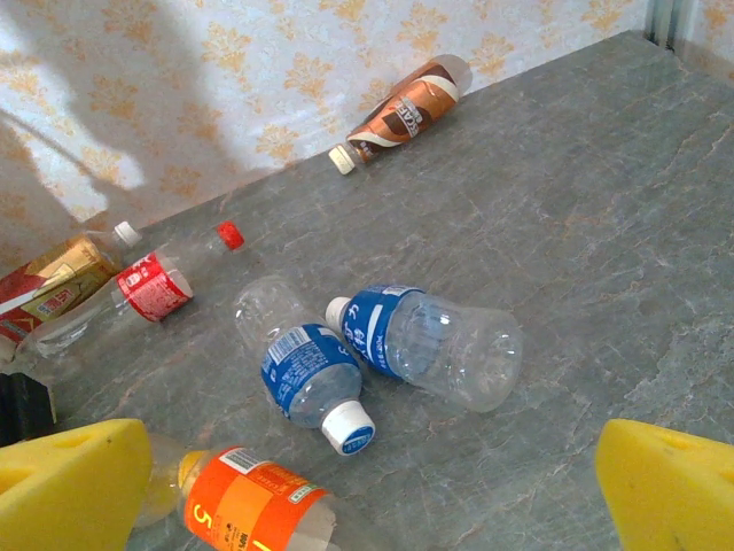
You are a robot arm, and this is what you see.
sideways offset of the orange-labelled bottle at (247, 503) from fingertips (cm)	left by 7.3
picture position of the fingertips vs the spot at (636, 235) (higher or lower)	lower
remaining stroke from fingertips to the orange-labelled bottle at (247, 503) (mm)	107
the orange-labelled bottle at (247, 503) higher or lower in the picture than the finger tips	lower
